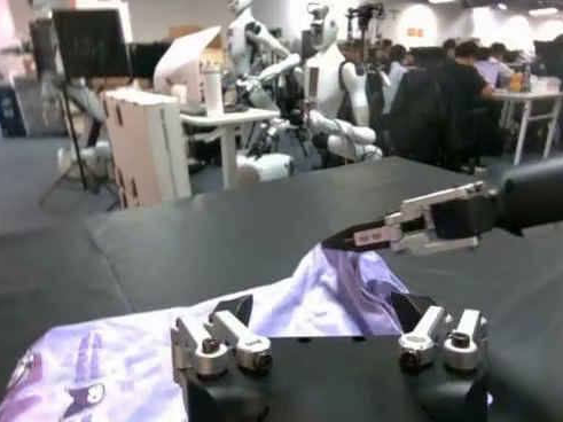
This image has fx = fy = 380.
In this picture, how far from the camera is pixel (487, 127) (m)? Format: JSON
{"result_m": 2.98}
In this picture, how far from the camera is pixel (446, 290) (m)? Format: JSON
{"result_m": 0.38}
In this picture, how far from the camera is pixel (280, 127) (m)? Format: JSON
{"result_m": 2.37}
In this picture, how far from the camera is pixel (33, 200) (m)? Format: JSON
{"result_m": 3.09}
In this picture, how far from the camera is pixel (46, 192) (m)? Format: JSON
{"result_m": 3.23}
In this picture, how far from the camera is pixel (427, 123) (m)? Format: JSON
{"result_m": 2.75}
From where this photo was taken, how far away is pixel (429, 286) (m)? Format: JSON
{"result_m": 0.39}
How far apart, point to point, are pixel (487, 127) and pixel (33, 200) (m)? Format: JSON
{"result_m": 3.68}
